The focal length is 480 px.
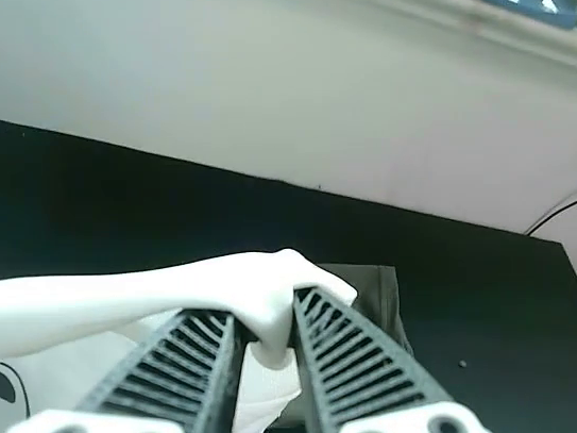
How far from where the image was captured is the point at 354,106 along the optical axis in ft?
1.635

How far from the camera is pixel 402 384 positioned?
88 mm

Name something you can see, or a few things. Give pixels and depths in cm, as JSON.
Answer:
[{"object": "light wall", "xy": [276, 78], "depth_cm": 47.4}, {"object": "folded dark grey shirt", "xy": [366, 285], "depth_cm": 46.8}, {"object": "white shirt", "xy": [117, 302], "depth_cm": 11.4}]

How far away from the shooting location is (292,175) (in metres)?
0.573

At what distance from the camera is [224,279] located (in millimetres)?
118

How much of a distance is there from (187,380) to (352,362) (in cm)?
3.2

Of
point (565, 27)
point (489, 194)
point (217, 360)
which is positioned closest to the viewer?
point (217, 360)

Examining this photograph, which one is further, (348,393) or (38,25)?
(38,25)

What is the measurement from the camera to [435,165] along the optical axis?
0.557 metres

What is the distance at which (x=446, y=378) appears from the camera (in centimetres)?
46.1

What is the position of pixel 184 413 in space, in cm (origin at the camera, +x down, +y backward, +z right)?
(3.4, -8.4, -1.8)

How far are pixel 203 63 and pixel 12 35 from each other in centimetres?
17.7

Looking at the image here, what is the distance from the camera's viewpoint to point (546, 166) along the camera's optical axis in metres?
0.554

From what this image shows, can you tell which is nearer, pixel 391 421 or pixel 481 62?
pixel 391 421

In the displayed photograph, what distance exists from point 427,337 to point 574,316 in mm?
199

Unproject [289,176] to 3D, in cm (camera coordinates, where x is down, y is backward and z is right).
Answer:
(-4.8, -57.5, 0.1)

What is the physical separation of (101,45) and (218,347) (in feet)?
1.402

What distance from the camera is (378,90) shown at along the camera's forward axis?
48.3 cm
